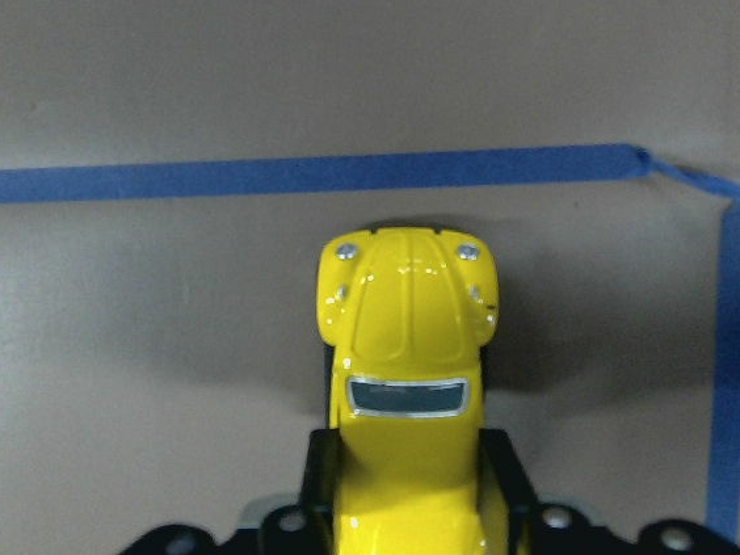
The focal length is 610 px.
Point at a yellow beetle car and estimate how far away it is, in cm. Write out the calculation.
Location: (407, 318)
Opposite edges: (330, 395), (482, 389)
Apparent span = sqrt((482 - 330)**2 + (395 - 389)**2) = 152 px
True span ~ 3.9 cm
Distance = focal length * true span / apparent span = 610 * 3.9 / 152 = 15.7 cm
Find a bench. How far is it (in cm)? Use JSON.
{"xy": [142, 358], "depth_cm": 19.0}
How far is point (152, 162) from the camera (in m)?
0.180
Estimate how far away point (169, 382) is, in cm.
19.1
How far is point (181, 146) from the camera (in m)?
0.179
